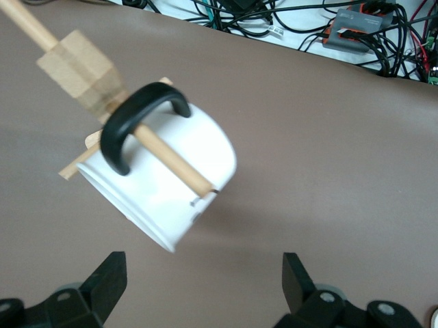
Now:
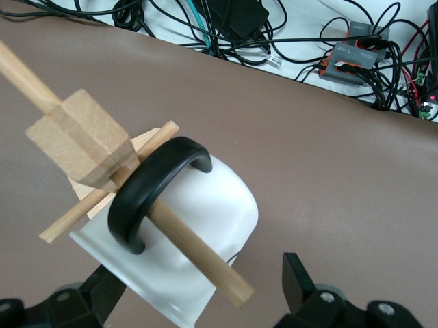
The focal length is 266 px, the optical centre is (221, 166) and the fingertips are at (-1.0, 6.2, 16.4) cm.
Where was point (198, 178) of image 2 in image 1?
[180, 122]
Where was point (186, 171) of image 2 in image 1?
[170, 117]
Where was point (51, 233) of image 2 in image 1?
[68, 171]
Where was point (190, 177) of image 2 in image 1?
[173, 121]
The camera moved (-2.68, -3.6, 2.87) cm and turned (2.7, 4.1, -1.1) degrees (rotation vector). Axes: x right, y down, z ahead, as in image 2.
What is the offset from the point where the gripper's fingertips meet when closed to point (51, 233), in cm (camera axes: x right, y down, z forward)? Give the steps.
In image 1: (68, 171)
Lens distortion: small
Without the rotation = (68, 171) rotated by (-2.7, -4.1, 1.1) degrees = (41, 181)
Disparity in y = 181 - 233 = -52 px
Pixels from centre = 181 - 166 = 15 px
Depth = (focal length * move down - pixels from centre * move ahead) / disparity = (266 * (-3.6) - 15 * 2.87) / (-52) = (-957.6 - 43.05) / (-52) = -1000.65 / (-52) = 19.2 cm
Right of the camera = (x - centre x) * depth / focal length = (51 - 221) * 19.2 / 266 = -12.3 cm
Down from the camera = (y - centre y) * depth / focal length = (233 - 166) * 19.2 / 266 = 4.8 cm
Offset = (right, down, depth) - fingertips = (-12.3, 4.8, 19.2) - (-1.0, 6.2, 16.4) = (-11.3, -1.4, 2.8) cm
Between the fingers? no
